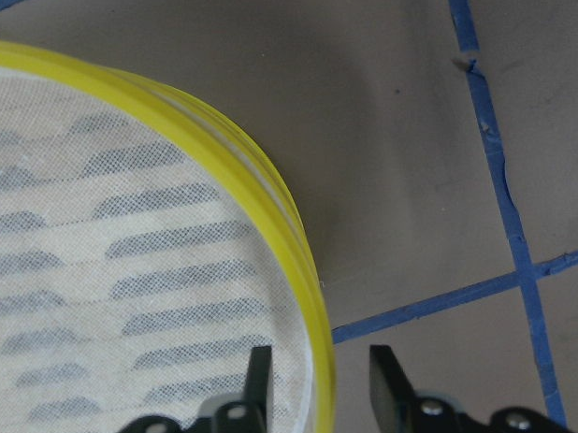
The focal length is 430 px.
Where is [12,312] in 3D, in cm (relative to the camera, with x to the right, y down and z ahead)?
(-10.6, 3.7, 16.6)

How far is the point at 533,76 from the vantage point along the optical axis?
0.230m

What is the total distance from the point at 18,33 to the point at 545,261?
12.37 inches

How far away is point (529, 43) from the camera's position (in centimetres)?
22.7

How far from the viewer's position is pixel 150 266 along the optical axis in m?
0.164

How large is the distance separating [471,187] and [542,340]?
10.7 centimetres

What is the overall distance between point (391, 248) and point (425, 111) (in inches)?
3.05

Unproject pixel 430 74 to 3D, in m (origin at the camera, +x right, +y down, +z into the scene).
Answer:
(0.075, -0.075, 0.230)

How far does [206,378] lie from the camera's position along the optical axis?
0.563 ft

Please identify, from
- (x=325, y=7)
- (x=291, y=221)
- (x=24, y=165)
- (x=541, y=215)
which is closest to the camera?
(x=291, y=221)

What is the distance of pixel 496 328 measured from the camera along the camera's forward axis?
0.260 metres

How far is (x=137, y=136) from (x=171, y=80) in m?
0.090

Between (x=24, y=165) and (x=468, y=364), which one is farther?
(x=468, y=364)

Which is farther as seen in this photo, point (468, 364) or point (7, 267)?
point (468, 364)

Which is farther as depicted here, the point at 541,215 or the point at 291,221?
the point at 541,215

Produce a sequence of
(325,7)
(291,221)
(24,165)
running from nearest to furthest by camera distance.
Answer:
(291,221), (24,165), (325,7)

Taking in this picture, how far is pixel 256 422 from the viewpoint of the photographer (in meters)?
0.109

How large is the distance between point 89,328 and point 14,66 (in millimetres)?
98

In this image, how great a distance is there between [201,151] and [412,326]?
0.624 ft

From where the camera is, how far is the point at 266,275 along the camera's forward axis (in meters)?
0.159

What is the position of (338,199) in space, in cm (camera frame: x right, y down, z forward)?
(2.7, -0.9, 24.3)

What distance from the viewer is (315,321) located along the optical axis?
0.129m

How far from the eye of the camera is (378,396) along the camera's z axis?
0.144 m
